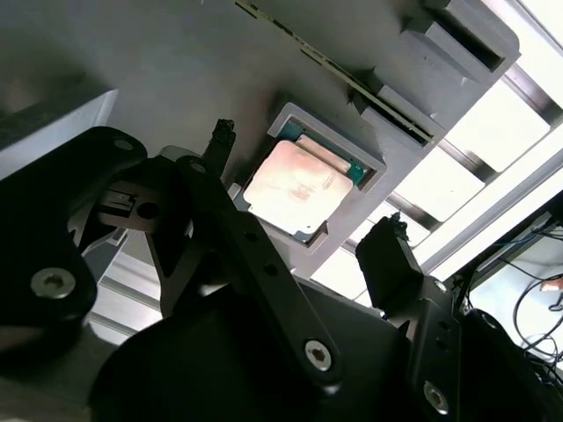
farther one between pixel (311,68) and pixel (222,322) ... pixel (311,68)
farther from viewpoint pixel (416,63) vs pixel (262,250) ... pixel (416,63)
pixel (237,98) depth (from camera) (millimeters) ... 160
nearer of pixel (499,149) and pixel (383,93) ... pixel (383,93)
